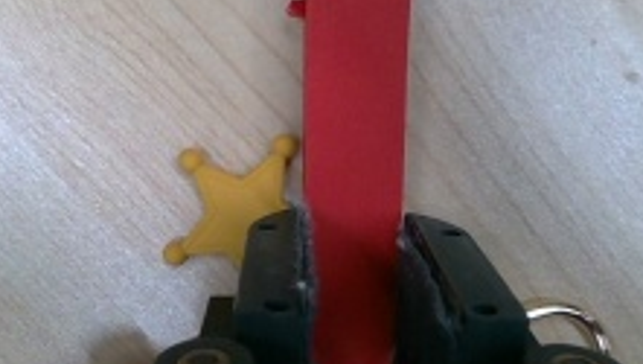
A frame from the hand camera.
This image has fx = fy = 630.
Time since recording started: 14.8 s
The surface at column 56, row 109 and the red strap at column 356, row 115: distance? 0.05 m
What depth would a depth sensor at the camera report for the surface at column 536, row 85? 0.11 m
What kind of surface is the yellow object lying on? It is lying on a pale surface with a wood-grain look.
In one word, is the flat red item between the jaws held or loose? Held
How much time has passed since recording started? 14.8 seconds
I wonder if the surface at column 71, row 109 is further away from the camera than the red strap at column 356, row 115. yes
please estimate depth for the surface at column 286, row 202 0.11 m
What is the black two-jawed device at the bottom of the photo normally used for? It is used for gripping and holding objects.
